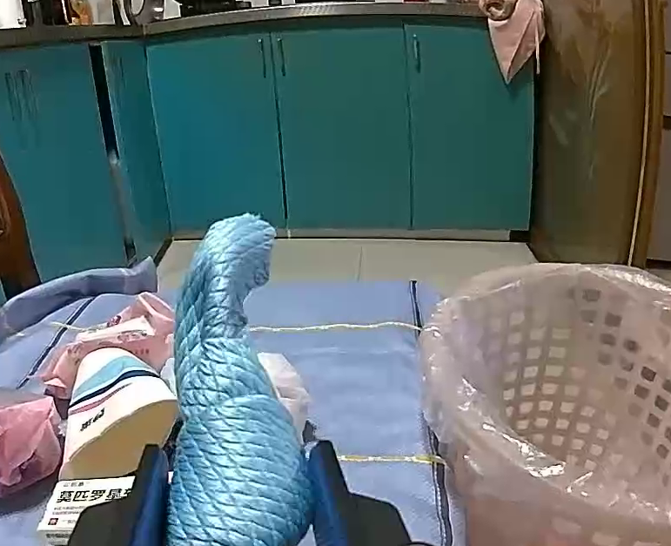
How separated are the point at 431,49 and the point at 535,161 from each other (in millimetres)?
499

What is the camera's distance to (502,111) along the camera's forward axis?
162.0 centimetres

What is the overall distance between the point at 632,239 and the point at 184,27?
1417 mm

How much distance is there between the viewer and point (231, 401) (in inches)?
4.38

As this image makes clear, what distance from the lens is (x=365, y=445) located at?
1.001 ft

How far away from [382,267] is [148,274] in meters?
1.106

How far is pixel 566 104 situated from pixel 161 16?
1600mm

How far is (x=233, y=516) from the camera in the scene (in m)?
0.092

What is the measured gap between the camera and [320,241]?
1.842m

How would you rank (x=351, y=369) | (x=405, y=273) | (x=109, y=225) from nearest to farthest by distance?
(x=351, y=369), (x=109, y=225), (x=405, y=273)

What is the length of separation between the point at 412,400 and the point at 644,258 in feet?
3.165

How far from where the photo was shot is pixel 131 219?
1506mm

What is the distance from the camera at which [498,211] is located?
1.763 m

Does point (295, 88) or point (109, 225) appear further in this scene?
point (295, 88)

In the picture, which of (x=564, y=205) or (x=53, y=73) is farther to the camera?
(x=564, y=205)

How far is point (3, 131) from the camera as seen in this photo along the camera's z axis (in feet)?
2.976

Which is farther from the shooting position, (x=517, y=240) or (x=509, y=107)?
(x=517, y=240)

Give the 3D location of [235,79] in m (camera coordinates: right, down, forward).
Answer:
(-0.303, -0.628, 1.635)

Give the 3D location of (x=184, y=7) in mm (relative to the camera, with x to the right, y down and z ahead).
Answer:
(-504, -979, 1731)

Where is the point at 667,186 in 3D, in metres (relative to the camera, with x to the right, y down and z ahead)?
(1.088, -0.298, 1.490)

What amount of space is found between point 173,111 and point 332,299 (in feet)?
4.677

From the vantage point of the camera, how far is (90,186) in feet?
4.208

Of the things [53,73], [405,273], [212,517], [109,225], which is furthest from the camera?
[405,273]
